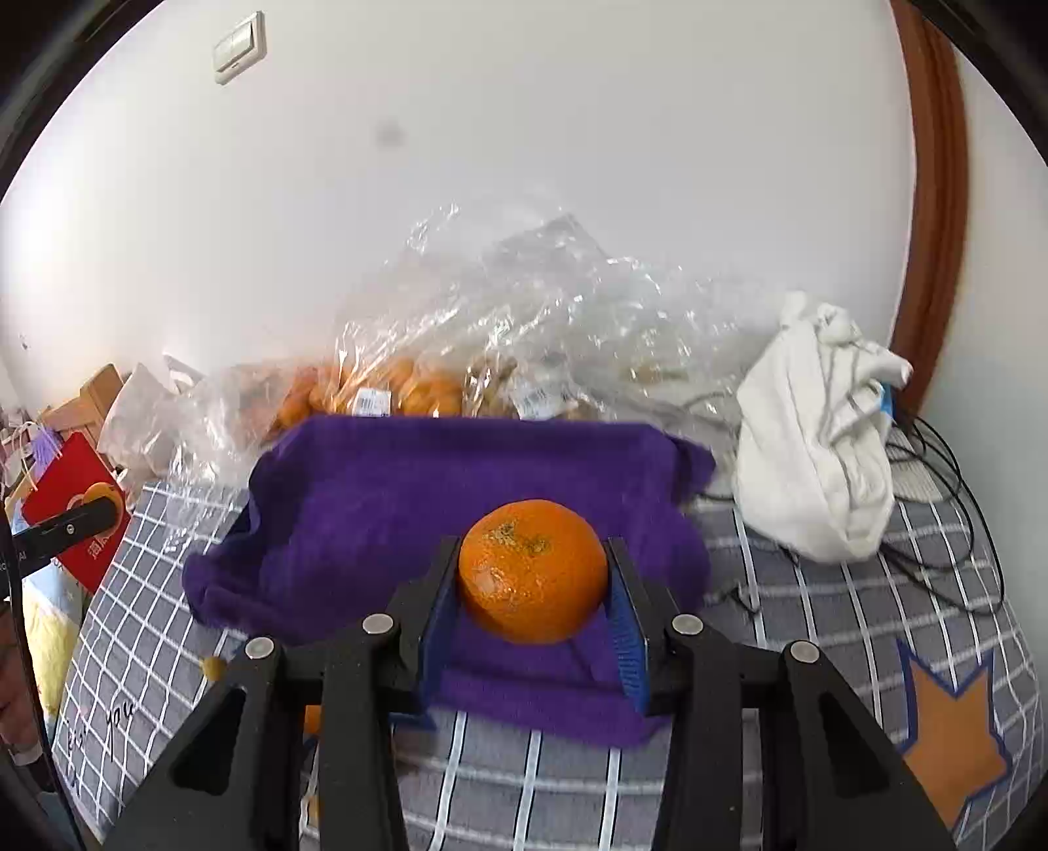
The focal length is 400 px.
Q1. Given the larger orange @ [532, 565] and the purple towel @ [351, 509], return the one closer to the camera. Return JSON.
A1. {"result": "larger orange"}

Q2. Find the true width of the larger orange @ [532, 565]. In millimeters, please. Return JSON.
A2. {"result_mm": 39}

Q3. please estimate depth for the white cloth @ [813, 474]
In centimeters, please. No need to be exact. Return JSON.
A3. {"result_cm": 20}

